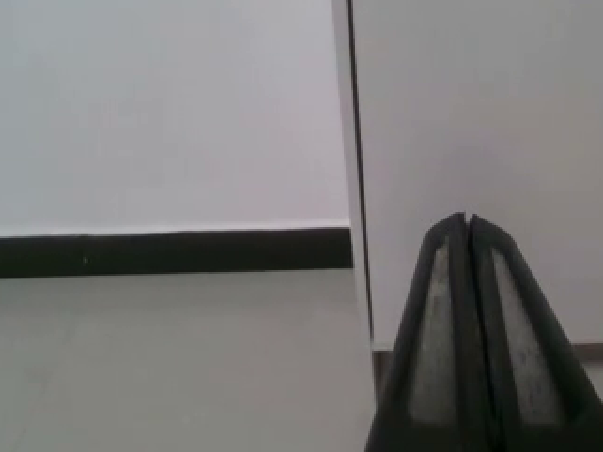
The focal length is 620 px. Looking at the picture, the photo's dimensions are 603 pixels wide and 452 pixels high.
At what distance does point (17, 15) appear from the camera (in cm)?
70.0

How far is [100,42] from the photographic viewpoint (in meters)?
0.71

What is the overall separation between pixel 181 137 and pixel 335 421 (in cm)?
37.6

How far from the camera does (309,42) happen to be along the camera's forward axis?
67.8 cm

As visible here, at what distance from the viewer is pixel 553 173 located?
44.2 centimetres

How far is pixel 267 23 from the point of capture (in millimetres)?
671

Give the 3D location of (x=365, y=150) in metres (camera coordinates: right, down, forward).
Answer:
(0.046, -0.053, 0.437)

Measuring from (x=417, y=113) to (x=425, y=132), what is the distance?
0.02 meters

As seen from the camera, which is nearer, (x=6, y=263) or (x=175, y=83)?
(x=175, y=83)

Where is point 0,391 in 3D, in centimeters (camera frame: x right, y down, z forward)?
(-34.9, 19.8, 79.3)

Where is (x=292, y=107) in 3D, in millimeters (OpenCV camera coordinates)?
(-8, -134, 728)

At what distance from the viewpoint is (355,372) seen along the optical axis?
2.414ft

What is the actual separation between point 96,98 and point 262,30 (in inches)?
8.19

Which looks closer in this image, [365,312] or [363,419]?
[365,312]

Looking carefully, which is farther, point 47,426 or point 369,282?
point 47,426

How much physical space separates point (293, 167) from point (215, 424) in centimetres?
31.6

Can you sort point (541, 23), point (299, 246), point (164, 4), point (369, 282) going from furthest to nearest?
point (299, 246) > point (164, 4) > point (369, 282) > point (541, 23)

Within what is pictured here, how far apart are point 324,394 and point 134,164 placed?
0.36 meters

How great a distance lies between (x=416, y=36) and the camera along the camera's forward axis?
0.38 meters

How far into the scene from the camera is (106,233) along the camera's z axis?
34.13 inches

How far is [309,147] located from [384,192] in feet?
1.03

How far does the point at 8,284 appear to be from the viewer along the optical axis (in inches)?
36.33

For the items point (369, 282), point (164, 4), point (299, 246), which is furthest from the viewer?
point (299, 246)
